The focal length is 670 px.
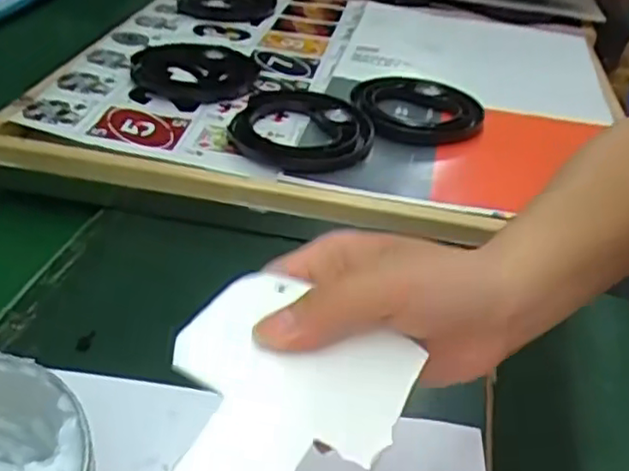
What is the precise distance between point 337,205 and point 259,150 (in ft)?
0.313

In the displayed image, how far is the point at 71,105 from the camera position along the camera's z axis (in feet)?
2.000

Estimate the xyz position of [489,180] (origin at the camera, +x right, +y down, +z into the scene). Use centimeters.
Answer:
(18.0, -5.7, 68.5)

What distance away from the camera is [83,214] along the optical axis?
578 mm

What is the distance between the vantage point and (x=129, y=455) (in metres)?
0.375

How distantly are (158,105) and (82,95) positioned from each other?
7.5cm

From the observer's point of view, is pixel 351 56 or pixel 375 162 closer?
pixel 375 162

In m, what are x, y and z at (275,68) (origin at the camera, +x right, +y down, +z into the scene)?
(-0.042, -0.180, 0.717)

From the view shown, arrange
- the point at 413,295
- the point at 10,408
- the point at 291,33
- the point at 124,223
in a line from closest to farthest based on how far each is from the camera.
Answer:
the point at 413,295
the point at 10,408
the point at 124,223
the point at 291,33

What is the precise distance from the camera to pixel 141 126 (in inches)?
23.55

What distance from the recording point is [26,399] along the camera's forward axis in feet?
0.996

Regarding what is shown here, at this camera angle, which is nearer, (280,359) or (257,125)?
(280,359)

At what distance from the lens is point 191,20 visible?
758mm

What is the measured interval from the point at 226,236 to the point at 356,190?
0.374ft

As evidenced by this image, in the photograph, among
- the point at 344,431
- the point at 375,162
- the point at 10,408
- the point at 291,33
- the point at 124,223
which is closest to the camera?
the point at 344,431

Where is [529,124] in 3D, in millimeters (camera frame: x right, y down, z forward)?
(215, -111, 667)

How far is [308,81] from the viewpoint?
2.315 ft

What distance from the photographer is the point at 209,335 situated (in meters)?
0.247

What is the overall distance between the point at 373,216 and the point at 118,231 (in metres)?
0.204

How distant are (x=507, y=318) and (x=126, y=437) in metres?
0.231

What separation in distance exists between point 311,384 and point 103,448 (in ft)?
0.631

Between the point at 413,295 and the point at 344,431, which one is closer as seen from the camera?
the point at 344,431

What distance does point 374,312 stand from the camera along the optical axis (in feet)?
0.838
